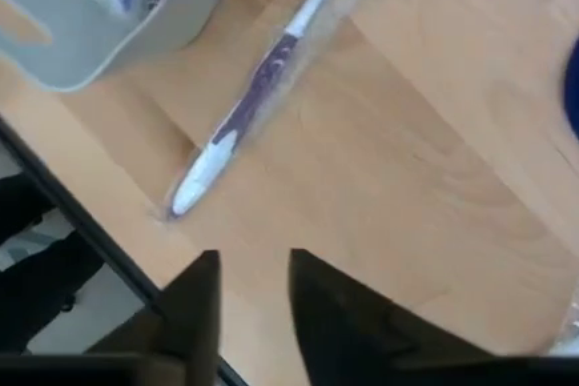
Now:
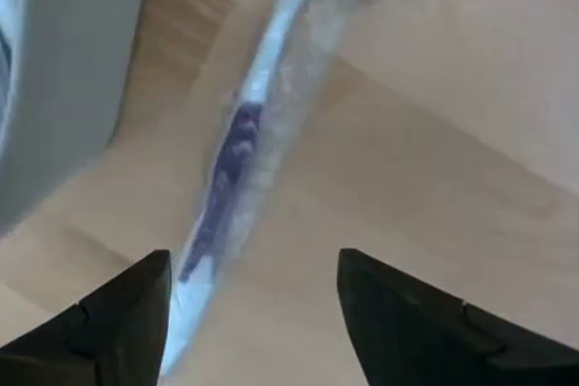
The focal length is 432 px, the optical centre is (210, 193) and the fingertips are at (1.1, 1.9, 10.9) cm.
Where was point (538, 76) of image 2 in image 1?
[463, 61]
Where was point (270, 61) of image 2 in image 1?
[311, 11]
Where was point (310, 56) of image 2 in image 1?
[333, 15]
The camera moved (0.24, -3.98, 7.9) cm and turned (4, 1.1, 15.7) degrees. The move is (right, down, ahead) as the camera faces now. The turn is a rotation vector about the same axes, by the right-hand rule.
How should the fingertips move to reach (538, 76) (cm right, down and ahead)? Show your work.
Match in image 1: (463, 61)
Lens distortion: small
Corrected for the turn = (463, 61) rotated by (-4, -1.1, -15.7) degrees = (407, 34)
Shift in x = 407 - 538 = -131 px
Pixels from centre = 407 - 210 = 197 px
Depth = (focal length * move right - pixels from centre * move ahead) / shift = (432 * 0.24 - 197 * 7.9) / (-131) = (103.68 - 1556.3) / (-131) = -1452.62 / (-131) = 11.1 cm
Right of the camera = (x - centre x) * depth / focal length = (538 - 210) * 11.1 / 432 = 8.4 cm
Down from the camera = (y - centre y) * depth / focal length = (76 - 193) * 11.1 / 432 = -3.0 cm
Offset = (right, down, depth) - fingertips = (8.4, -3.0, 11.1) - (1.1, 1.9, 10.9) = (7.3, -4.9, 0.2) cm
Between the fingers? no
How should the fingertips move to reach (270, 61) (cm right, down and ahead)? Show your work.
Match in image 1: (311, 11)
Lens distortion: small
Corrected for the turn = (311, 11) rotated by (-4, -1.1, -15.7) degrees = (252, 27)
Shift in y = 27 - 61 = -34 px
Pixels from centre = 27 - 193 = -166 px
Depth = (focal length * move down - pixels from centre * move ahead) / shift = (432 * (-3.98) - (-166) * 7.9) / (-34) = (-1719.36 - (-1311.4)) / (-34) = -407.96 / (-34) = 12.0 cm
Right of the camera = (x - centre x) * depth / focal length = (270 - 210) * 12.0 / 432 = 1.7 cm
Down from the camera = (y - centre y) * depth / focal length = (61 - 193) * 12.0 / 432 = -3.7 cm
Offset = (right, down, depth) - fingertips = (1.7, -3.7, 12.0) - (1.1, 1.9, 10.9) = (0.6, -5.6, 1.1) cm
Between the fingers? no
